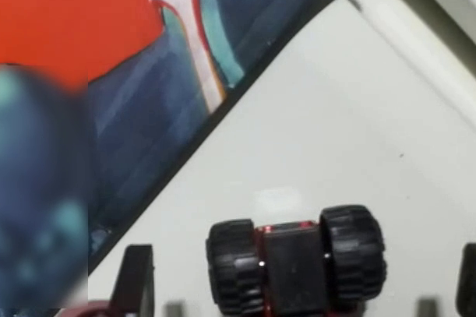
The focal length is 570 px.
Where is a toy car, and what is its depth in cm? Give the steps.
Position in the image: (297, 272)
Edges: (219, 308), (378, 294)
Apparent size = √((378 − 219)² + (308 − 294)²) = 160 px
Physical size ≈ 5.0 cm
Depth = focal length × physical size ÷ apparent size = 570 × 5.0 ÷ 160 = 17.8 cm
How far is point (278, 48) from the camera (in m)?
0.197
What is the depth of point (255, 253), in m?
0.178
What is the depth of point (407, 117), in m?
0.201
